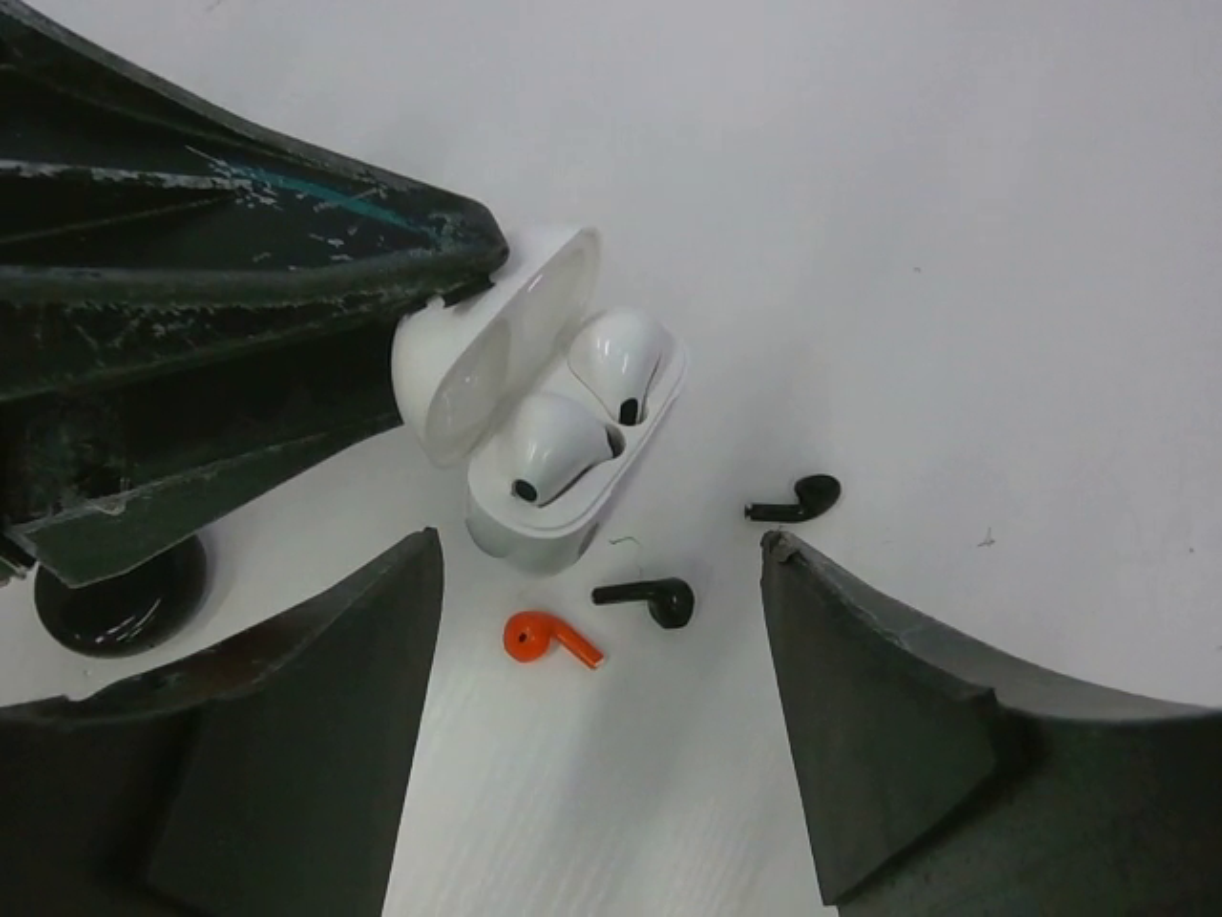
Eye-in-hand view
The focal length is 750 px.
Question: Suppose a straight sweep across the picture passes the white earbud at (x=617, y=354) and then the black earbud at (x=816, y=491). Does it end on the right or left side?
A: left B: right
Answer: B

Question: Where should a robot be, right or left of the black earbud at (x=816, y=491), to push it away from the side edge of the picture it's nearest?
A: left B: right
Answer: B

